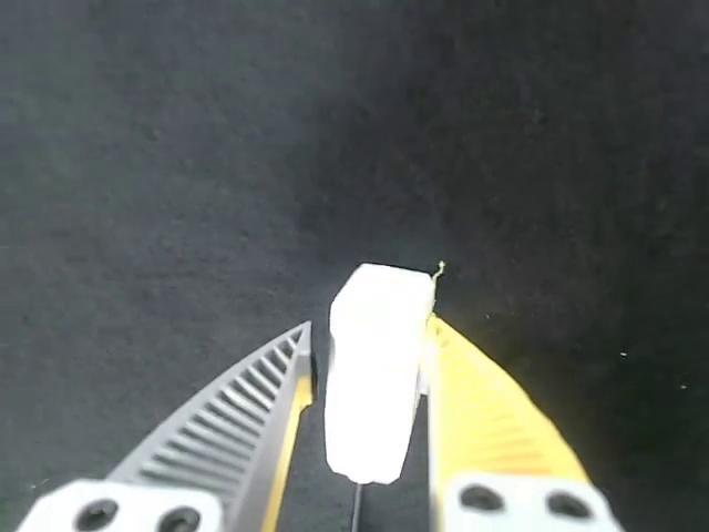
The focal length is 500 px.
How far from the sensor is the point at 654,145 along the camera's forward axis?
129mm

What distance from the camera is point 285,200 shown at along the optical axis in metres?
0.136

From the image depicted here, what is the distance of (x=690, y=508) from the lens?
159mm

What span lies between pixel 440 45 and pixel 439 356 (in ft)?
0.244

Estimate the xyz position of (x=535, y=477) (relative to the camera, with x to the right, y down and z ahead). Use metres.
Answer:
(0.029, 0.033, 0.078)

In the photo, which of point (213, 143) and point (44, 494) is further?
point (44, 494)

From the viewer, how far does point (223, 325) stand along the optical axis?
0.146m

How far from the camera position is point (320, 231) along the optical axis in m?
0.137

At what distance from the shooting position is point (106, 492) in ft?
0.239

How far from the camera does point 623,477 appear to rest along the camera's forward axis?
15.6cm

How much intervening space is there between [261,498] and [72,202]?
98mm

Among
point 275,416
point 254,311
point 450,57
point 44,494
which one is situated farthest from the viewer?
point 44,494

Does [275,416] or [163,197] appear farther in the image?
[163,197]

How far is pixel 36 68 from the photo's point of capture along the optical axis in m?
0.128

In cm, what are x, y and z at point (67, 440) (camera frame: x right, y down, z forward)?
(-8.7, 5.7, 15.9)

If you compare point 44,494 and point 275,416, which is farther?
point 44,494

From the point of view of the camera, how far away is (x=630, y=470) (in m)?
0.155

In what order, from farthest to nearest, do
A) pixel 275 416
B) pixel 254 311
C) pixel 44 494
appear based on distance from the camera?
pixel 44 494, pixel 254 311, pixel 275 416

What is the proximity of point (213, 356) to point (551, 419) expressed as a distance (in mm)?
102

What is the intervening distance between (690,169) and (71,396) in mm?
186

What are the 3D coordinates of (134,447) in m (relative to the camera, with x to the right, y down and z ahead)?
(-0.066, 0.059, 0.159)

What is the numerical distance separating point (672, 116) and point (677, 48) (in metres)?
0.016

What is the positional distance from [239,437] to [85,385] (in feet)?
0.292
